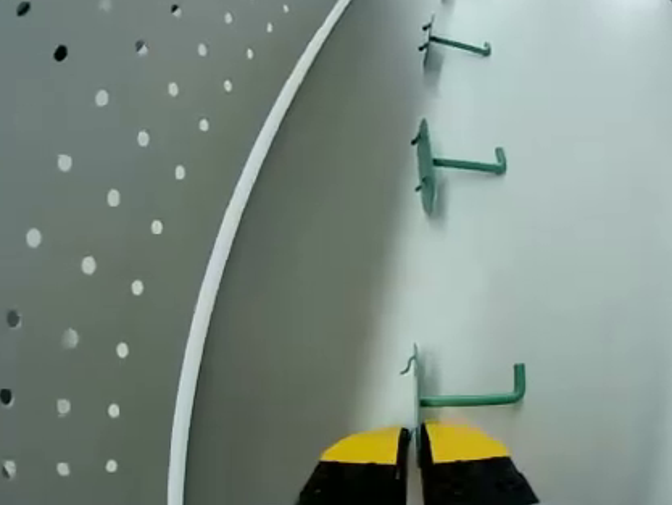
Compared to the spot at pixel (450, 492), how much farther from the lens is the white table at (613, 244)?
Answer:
5.6cm
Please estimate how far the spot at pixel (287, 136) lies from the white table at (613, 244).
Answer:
18.2cm
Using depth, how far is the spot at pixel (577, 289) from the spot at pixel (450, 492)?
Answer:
10.2cm
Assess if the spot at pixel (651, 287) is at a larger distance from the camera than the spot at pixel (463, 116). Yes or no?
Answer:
No
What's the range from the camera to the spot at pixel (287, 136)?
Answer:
19.3cm
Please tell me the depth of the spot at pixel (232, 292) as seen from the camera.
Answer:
16.5cm
